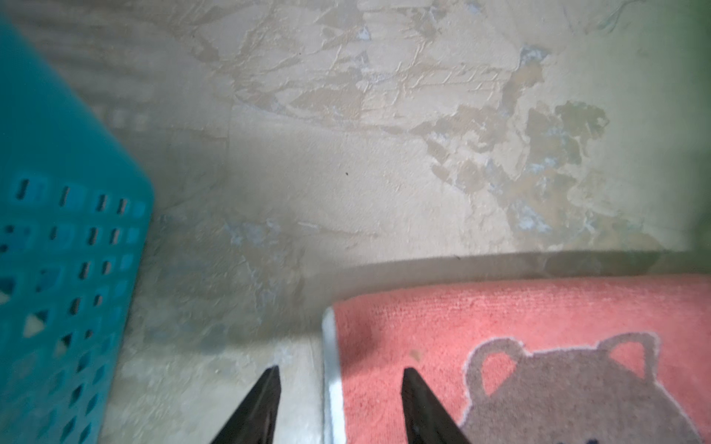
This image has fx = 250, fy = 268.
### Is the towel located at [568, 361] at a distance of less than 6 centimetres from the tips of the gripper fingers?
No.

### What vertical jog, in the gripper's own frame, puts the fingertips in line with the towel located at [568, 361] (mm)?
42 millimetres down.

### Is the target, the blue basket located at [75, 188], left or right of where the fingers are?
Left.

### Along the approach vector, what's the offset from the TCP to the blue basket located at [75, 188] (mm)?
6 millimetres.

